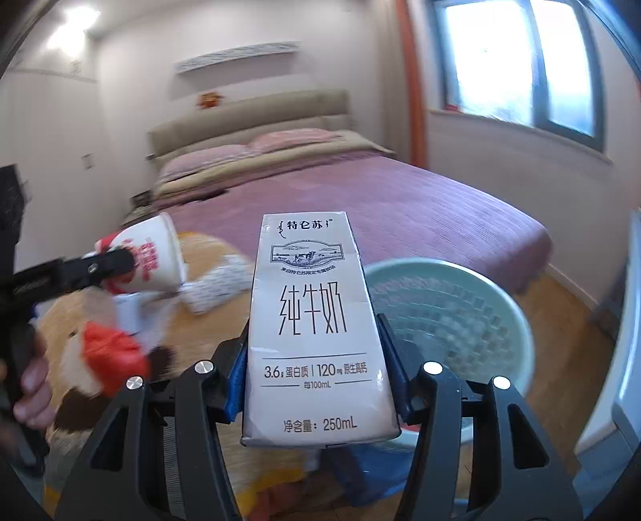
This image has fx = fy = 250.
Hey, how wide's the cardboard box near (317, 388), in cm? 5.3 cm.
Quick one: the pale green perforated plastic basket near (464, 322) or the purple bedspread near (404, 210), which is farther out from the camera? The purple bedspread.
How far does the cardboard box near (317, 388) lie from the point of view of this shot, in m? 0.081 m.
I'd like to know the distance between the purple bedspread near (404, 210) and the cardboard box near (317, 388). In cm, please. 91.2 cm.
